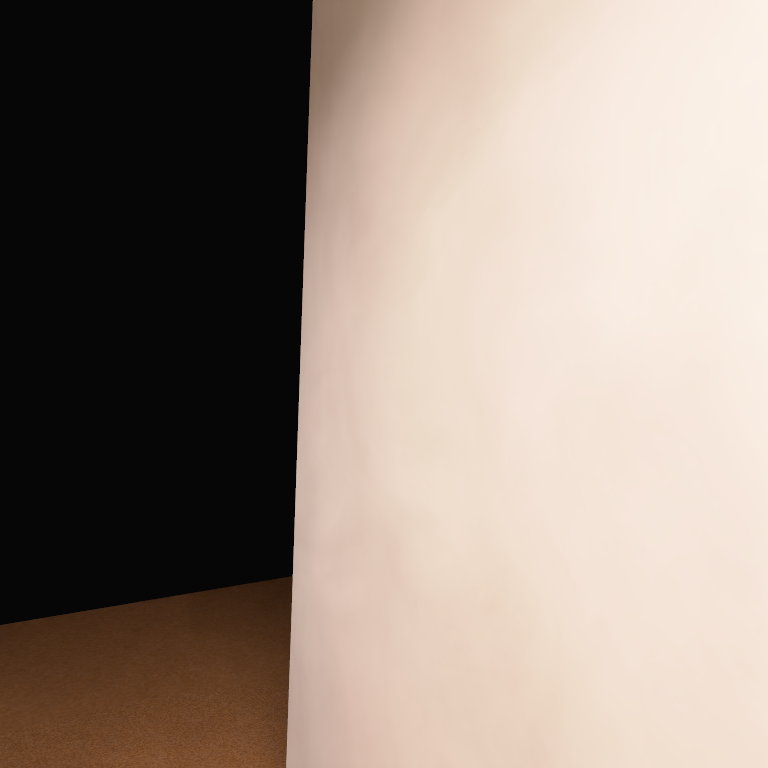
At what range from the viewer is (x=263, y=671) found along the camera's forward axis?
2333mm

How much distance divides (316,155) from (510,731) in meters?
1.426

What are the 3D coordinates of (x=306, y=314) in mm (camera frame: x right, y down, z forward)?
(-225, -202, 1550)

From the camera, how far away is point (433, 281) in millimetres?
1016

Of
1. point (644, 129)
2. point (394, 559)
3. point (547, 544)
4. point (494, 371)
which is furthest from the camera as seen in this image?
point (394, 559)

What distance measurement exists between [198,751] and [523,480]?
1.728m

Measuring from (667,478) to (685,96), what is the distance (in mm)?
436

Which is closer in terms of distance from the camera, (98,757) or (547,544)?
(547,544)

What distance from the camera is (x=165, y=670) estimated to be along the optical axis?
2313mm

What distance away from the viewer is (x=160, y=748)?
183.3cm

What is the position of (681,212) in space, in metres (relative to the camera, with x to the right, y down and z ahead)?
(0.339, -0.195, 0.608)

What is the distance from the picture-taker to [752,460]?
53.8 centimetres

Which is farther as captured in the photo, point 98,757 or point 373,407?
point 98,757

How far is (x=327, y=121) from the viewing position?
145.9cm

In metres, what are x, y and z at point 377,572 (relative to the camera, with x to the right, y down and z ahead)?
(-0.014, 0.411, 1.165)

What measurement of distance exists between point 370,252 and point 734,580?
935 mm

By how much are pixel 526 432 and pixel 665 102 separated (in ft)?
1.493

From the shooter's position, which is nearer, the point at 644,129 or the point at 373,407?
the point at 644,129

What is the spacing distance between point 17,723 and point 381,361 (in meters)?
1.991

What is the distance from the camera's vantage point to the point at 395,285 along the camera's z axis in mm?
1133

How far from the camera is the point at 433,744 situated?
977 millimetres

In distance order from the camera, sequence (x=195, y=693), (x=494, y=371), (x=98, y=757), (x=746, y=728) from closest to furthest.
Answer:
1. (x=746, y=728)
2. (x=494, y=371)
3. (x=98, y=757)
4. (x=195, y=693)

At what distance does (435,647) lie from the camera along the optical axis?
980 millimetres
